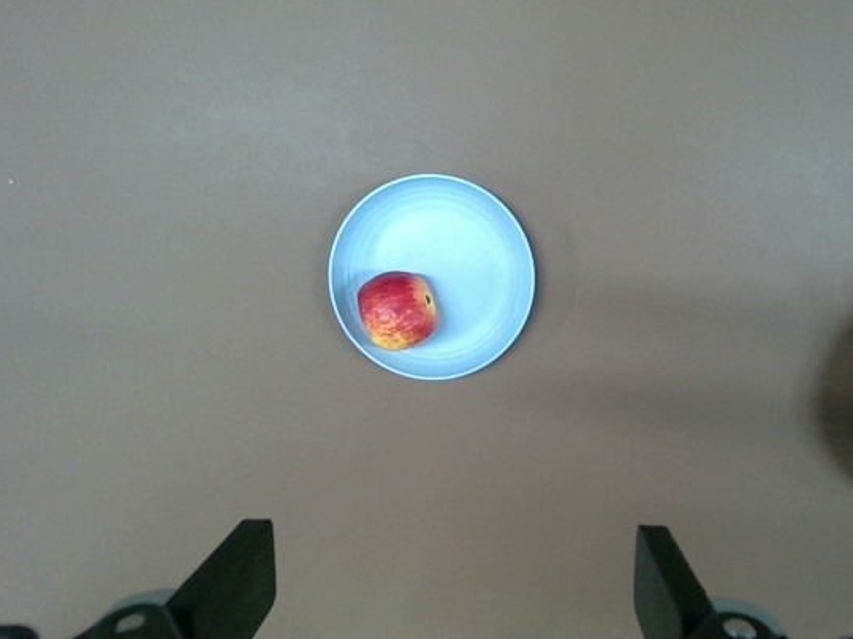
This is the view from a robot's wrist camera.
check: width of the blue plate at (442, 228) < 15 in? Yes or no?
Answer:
yes
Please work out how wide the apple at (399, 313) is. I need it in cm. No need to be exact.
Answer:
7
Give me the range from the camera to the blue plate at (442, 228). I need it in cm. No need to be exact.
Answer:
60
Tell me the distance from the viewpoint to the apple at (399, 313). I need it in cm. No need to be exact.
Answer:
55
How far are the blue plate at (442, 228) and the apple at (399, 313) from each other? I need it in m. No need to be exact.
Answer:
0.10
